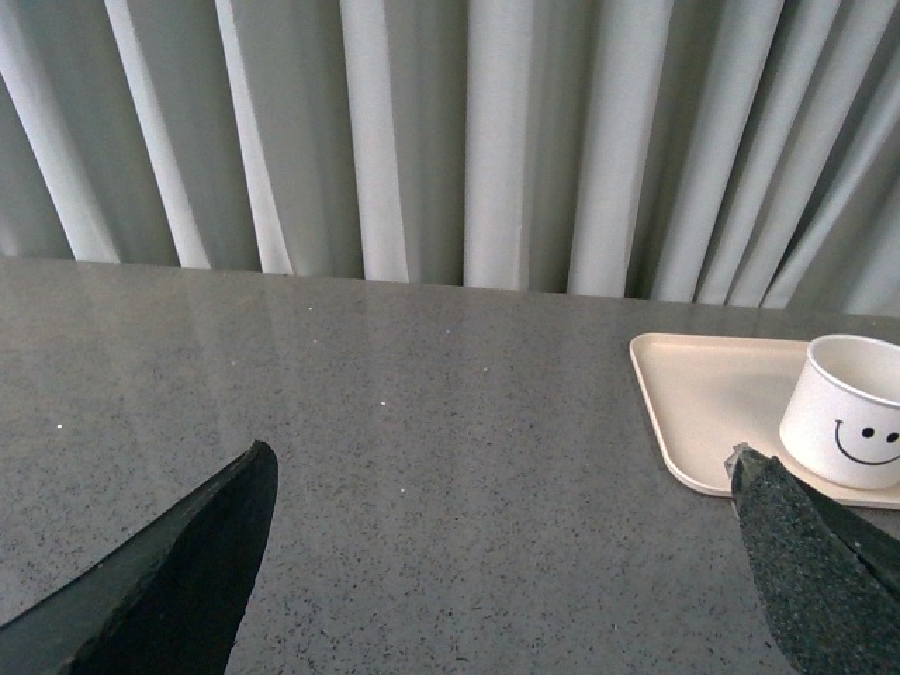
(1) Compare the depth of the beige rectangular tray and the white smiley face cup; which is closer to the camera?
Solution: Between the beige rectangular tray and the white smiley face cup, the one more in the foreground is the white smiley face cup.
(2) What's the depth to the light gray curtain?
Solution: Seen from the camera, the light gray curtain lies at a depth of 57.3 centimetres.
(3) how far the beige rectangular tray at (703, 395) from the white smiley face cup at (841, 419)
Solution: The direct distance between the beige rectangular tray at (703, 395) and the white smiley face cup at (841, 419) works out to 13.3 centimetres.
